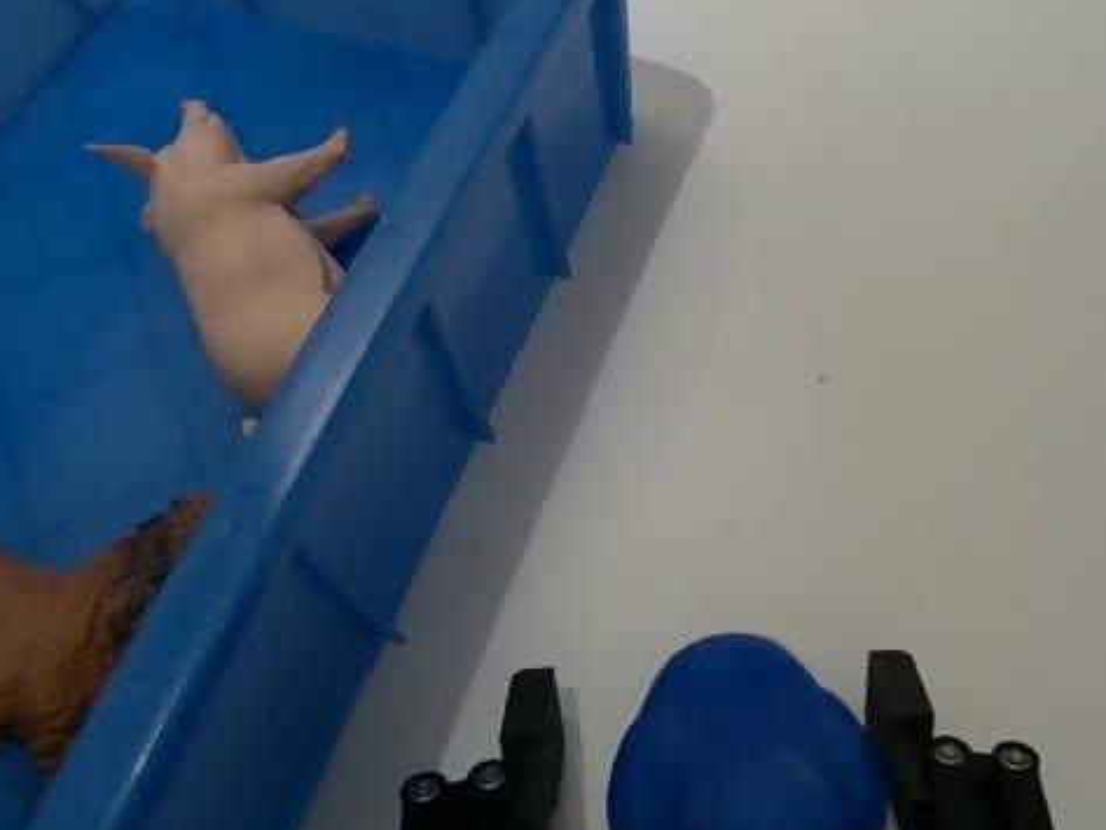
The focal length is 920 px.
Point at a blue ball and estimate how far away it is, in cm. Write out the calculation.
Location: (744, 761)
Edge pixels: (613, 763), (877, 759)
Span in the image = sqrt((877 - 613)^2 + (763 - 759)^2) = 264 px
Physical span ≈ 4.5 cm
Distance from the camera = focal length * physical span / span in the image = 920 * 4.5 / 264 = 15.7 cm
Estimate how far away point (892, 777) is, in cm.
15.3
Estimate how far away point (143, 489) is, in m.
0.197
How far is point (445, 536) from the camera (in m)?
0.194
